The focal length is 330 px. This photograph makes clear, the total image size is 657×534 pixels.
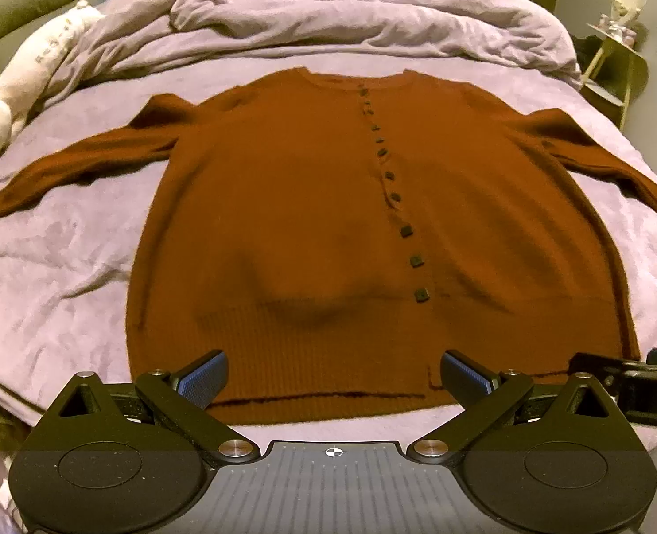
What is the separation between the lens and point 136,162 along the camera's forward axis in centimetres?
35.1

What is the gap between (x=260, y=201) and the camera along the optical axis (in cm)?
27.8

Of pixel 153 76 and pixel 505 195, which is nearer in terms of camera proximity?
pixel 505 195

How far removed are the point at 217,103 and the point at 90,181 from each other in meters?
0.215

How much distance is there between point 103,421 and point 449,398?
0.661 ft

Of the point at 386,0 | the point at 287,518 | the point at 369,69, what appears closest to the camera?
the point at 287,518

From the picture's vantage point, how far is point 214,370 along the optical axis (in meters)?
0.113

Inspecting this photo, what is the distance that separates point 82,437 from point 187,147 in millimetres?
335

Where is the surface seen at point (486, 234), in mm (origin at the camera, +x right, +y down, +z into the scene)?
(138, -29, 266)

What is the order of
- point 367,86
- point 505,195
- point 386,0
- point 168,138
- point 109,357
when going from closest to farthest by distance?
point 109,357 < point 505,195 < point 168,138 < point 367,86 < point 386,0

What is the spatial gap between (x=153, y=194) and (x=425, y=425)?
33.3cm

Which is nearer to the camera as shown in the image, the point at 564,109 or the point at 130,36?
the point at 564,109

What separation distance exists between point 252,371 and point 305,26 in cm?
69.3

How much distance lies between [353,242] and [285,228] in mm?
55

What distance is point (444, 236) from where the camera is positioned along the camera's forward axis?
26.0 centimetres

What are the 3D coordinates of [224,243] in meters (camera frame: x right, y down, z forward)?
(-0.081, -0.018, 0.249)

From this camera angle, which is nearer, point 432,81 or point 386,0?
point 432,81

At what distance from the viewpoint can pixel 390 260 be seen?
0.246 meters

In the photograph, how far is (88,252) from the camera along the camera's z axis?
26.9 cm

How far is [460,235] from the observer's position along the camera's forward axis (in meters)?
0.262

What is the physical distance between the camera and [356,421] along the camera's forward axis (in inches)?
7.78

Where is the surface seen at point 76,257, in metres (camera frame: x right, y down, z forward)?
(-0.258, -0.011, 0.267)

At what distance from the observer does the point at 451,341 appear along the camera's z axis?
21.7 cm
